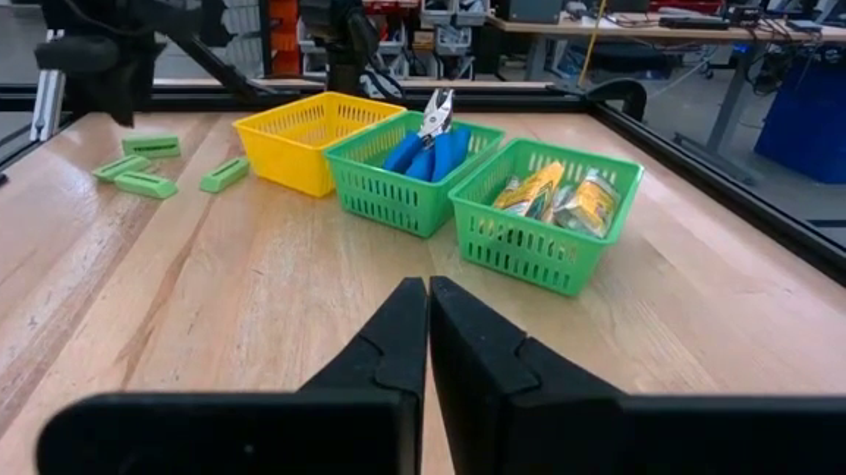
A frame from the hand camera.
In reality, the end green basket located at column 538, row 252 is 11.7 cm wide.
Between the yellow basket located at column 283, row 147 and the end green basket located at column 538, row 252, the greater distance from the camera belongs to the yellow basket.
